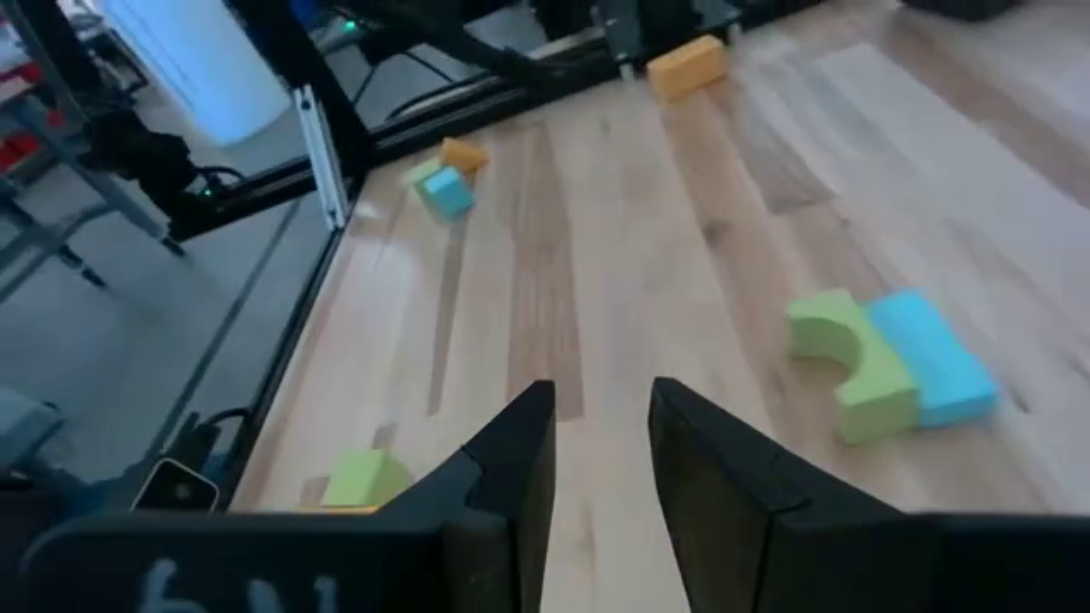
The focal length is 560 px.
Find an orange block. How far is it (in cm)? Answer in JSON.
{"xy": [690, 67], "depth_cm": 48.9}
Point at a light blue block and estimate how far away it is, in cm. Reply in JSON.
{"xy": [959, 390], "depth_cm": 21.7}
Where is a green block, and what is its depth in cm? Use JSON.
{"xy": [835, 332], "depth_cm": 24.8}
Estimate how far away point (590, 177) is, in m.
0.456
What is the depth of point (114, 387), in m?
2.272
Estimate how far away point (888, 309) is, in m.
0.254
